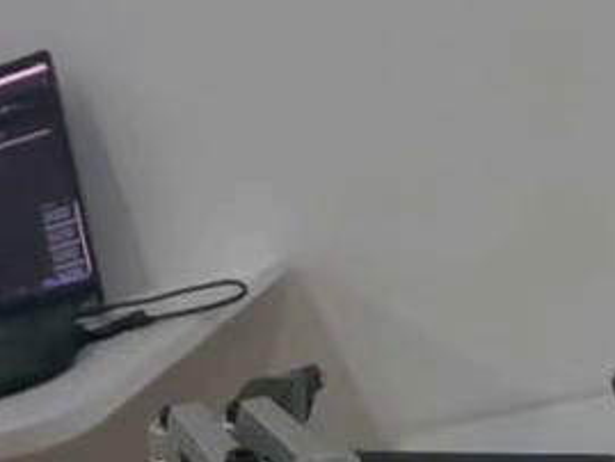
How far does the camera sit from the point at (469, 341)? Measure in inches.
~27.8 in
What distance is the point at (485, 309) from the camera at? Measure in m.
~0.696 m
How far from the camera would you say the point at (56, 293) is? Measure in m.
~0.795 m
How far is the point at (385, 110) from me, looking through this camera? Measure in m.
~0.690 m
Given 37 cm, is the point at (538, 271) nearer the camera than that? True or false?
False
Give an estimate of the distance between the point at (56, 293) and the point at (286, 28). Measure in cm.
~34.6 cm
